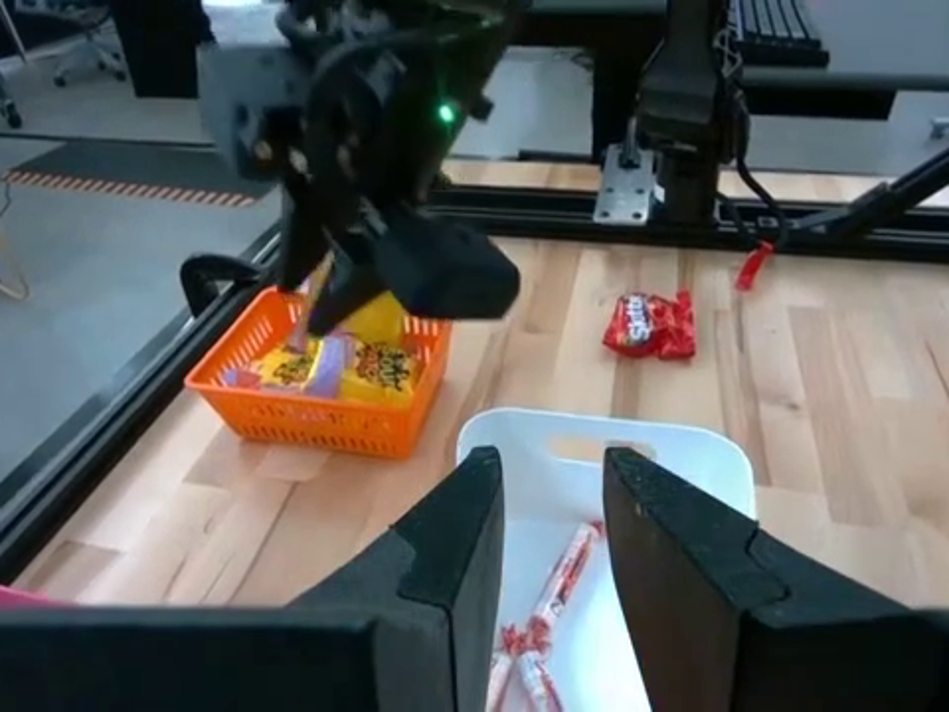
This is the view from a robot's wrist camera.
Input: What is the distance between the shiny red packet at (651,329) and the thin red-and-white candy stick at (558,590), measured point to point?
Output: 22.4 cm
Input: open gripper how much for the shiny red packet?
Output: 6.2 cm
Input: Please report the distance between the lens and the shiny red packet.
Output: 47.6 cm
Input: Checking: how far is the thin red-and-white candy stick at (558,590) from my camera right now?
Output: 32.1 cm
